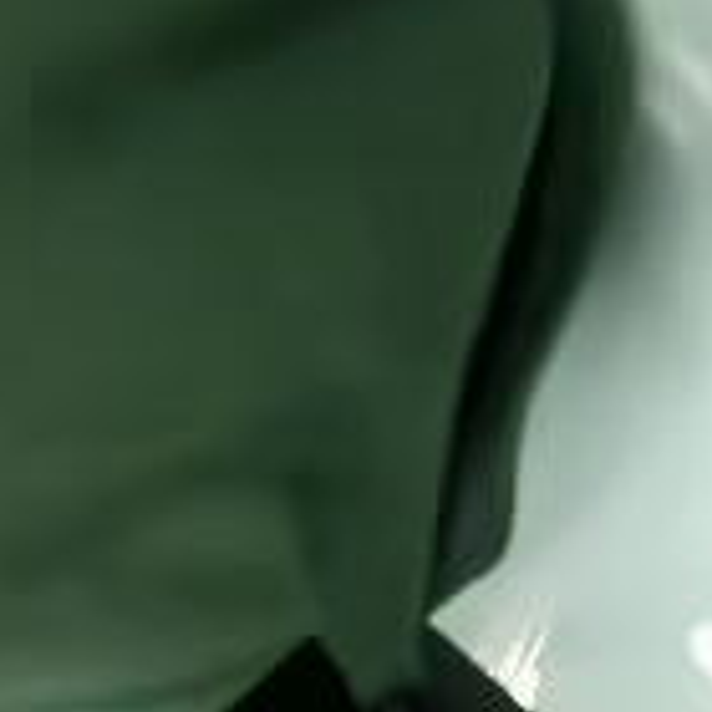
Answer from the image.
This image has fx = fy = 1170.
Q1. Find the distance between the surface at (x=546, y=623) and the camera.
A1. Approximately 9.0 inches.

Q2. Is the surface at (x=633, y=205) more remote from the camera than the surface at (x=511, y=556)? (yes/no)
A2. No.

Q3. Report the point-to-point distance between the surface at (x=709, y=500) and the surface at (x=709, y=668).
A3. Approximately 1.5 inches.

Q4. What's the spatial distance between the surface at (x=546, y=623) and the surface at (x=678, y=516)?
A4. Approximately 1.6 inches.

